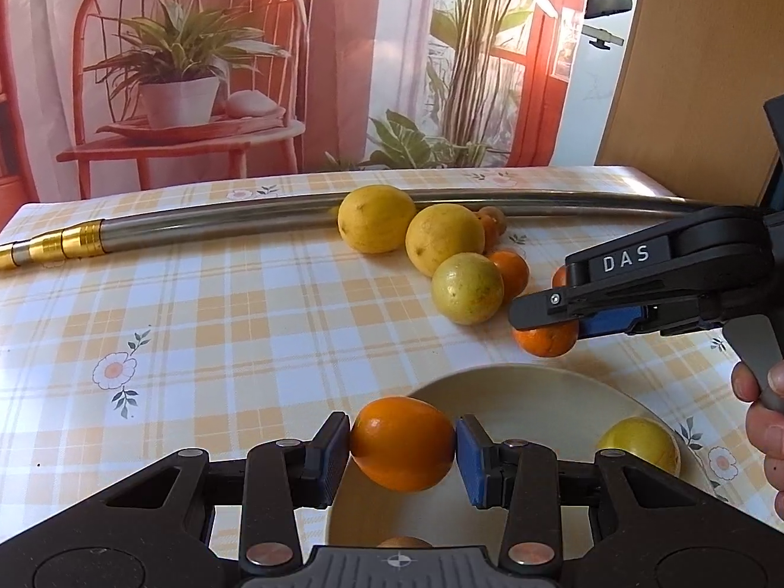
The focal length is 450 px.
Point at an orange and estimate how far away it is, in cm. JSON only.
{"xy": [403, 443], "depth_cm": 13.2}
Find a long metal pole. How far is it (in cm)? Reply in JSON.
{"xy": [219, 228], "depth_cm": 34.3}
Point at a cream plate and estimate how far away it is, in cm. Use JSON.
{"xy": [528, 392], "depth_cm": 23.6}
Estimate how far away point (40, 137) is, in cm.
55.0
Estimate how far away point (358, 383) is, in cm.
25.4
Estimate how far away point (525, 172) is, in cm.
54.5
